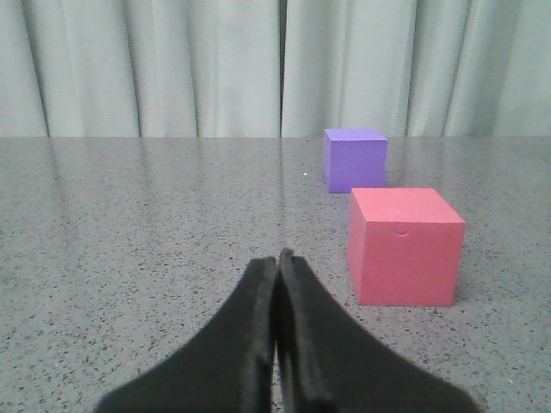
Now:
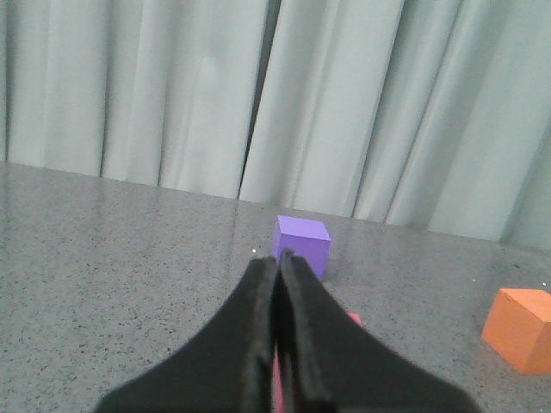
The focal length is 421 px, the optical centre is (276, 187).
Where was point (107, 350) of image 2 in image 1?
[168, 265]
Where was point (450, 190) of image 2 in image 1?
[513, 86]
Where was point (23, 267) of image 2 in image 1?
[76, 211]
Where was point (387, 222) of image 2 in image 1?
[446, 134]
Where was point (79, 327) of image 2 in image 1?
[137, 250]
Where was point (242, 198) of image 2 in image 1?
[284, 135]
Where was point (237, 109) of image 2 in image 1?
[263, 40]
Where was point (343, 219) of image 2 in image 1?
[397, 139]
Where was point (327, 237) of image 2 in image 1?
[383, 138]
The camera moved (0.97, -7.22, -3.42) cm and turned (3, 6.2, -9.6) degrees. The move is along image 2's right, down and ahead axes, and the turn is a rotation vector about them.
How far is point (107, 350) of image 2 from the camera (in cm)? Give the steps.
In image 1: (168, 265)
Lens distortion: small
Corrected for the turn = (168, 265) rotated by (-3, -6.2, 9.6) degrees = (103, 267)
Parallax in y = 267 - 350 = -83 px
Pixels from centre = 267 - 187 = 80 px
Depth = (focal length * move down - pixels from centre * move ahead) / parallax = (421 * (-7.22) - 80 * (-3.42)) / (-83) = (-3039.62 - (-273.6)) / (-83) = -2766.02 / (-83) = 33.3 cm
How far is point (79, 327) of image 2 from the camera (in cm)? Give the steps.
In image 1: (137, 250)
Lens distortion: small
Corrected for the turn = (137, 250) rotated by (-3, -6.2, 9.6) degrees = (72, 247)
Parallax in y = 247 - 327 = -80 px
Pixels from centre = 247 - 187 = 60 px
Depth = (focal length * move down - pixels from centre * move ahead) / parallax = (421 * (-7.22) - 60 * (-3.42)) / (-80) = (-3039.62 - (-205.2)) / (-80) = -2834.42 / (-80) = 35.4 cm
